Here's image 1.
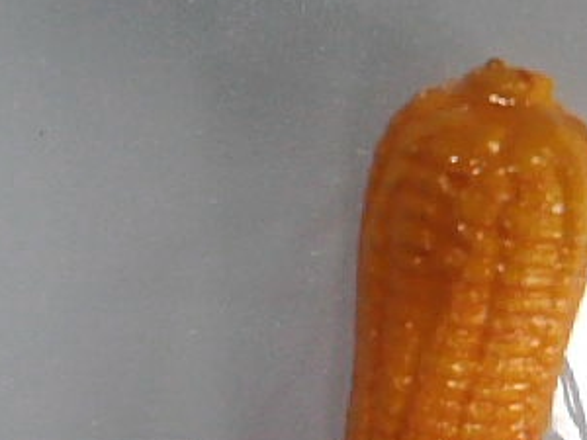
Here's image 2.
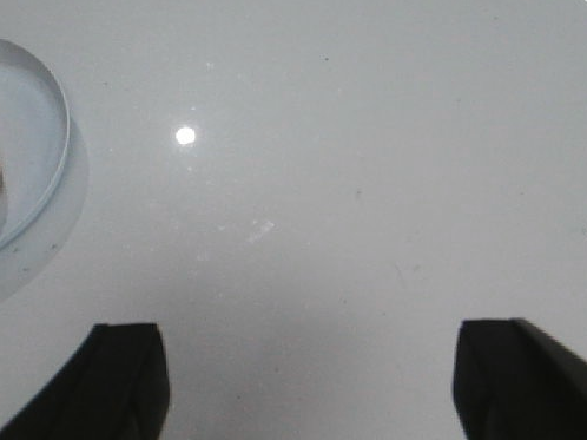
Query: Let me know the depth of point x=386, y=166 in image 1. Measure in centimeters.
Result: Somewhere near 17.1 cm.
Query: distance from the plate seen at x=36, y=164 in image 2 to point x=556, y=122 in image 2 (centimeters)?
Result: ~36.1 cm
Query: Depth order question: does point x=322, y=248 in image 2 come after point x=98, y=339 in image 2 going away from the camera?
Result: Yes.
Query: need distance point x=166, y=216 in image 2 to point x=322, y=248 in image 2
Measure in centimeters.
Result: Close to 10.4 cm.
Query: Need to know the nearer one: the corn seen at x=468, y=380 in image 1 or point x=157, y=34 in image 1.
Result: It's the corn seen at x=468, y=380 in image 1.
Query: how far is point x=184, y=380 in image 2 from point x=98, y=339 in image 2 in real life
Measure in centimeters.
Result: They're about 24.5 cm apart.
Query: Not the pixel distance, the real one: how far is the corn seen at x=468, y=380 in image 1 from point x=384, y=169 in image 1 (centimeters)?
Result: It comes to 4.0 cm.
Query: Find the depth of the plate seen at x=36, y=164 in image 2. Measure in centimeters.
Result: I'd estimate 39.7 cm.
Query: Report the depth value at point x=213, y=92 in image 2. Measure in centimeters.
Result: Roughly 42.0 cm.
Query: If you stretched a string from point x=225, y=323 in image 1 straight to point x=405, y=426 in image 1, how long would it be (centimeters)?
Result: Somewhere around 6.2 cm.
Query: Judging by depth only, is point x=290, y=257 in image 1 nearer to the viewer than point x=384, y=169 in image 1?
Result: No.
